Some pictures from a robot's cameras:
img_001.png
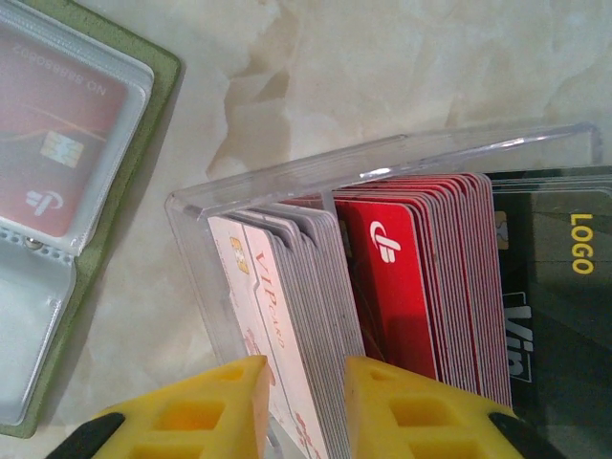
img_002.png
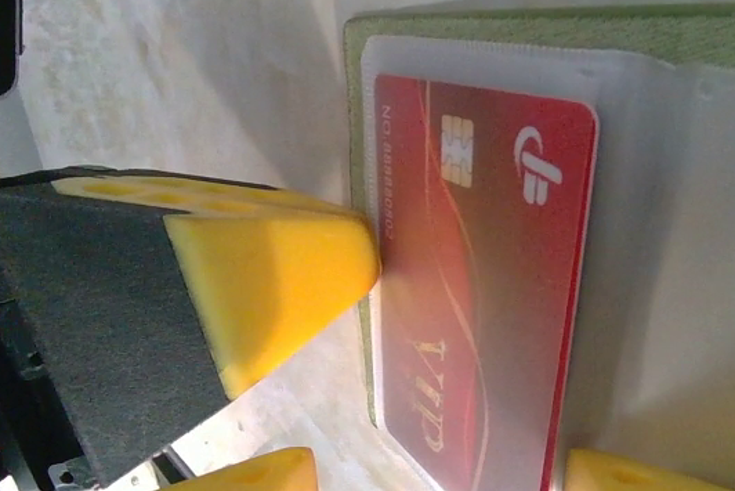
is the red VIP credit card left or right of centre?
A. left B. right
B.
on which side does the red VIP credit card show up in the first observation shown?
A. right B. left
B.
